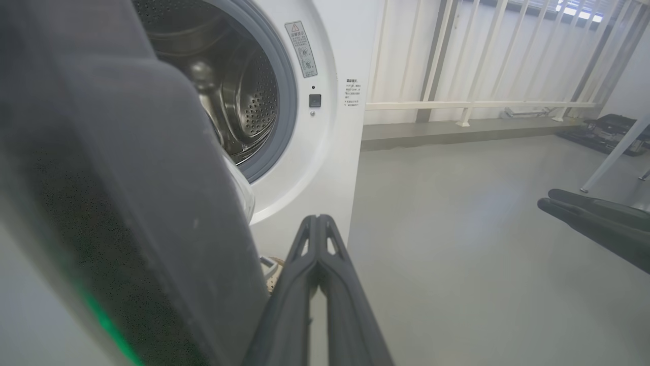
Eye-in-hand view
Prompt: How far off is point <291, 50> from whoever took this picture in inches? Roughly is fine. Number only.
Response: 15

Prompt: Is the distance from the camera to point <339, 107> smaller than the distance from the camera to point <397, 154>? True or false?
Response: True.

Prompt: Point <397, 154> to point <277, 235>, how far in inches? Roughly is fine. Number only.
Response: 40

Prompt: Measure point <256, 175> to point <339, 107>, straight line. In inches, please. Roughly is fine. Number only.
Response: 8

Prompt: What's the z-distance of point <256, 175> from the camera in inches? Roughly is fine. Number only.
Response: 19

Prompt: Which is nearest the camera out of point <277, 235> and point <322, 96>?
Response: point <322, 96>

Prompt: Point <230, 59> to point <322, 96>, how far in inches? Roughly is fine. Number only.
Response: 11

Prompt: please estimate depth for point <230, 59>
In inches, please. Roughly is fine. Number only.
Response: 22

